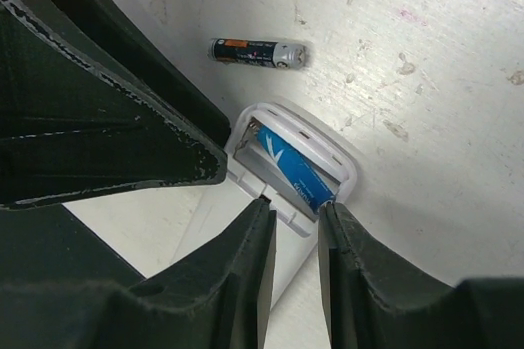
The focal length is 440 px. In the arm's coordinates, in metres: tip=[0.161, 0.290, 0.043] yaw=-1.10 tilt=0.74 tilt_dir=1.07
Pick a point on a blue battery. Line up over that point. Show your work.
Blue battery: at (309, 185)
Going straight down, the gripper lands at: (322, 188)
Offset right in the picture ≈ -0.005 m
Offset up in the picture ≈ 0.001 m
Picture right, in the arm's axes = (cos(yaw), sin(yaw)) = (cos(-1.10), sin(-1.10)) = (0.454, -0.891)
Picture up, in the arm's axes = (-sin(yaw), cos(yaw)) = (0.891, 0.454)
Move = offset right × picture right + offset up × picture up = -0.005 × (0.454, -0.891) + 0.001 × (0.891, 0.454) = (-0.001, 0.005) m
Target = tip + move = (0.161, 0.290) + (-0.001, 0.005) = (0.160, 0.295) m
Length of the move = √((-0.001)² + 0.005²) = 0.005 m
Lined up before moving (within 0.02 m)? 0.005 < 0.02, so yes
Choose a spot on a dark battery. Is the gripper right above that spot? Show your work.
Dark battery: at (259, 53)
Going straight down, the gripper lands at: (322, 188)
Offset right in the picture ≈ -0.030 m
Offset up in the picture ≈ 0.050 m
Picture right, in the arm's axes = (cos(yaw), sin(yaw)) = (cos(-1.10), sin(-1.10)) = (0.454, -0.891)
Picture up, in the arm's axes = (-sin(yaw), cos(yaw)) = (0.891, 0.454)
Move = offset right × picture right + offset up × picture up = -0.030 × (0.454, -0.891) + 0.050 × (0.891, 0.454) = (0.031, 0.049) m
Target = tip + move = (0.161, 0.290) + (0.031, 0.049) = (0.192, 0.339) m
Length of the move = √(0.031² + 0.049²) = 0.058 m
Lined up (within 0.02 m)? 0.058 ≥ 0.02, so no
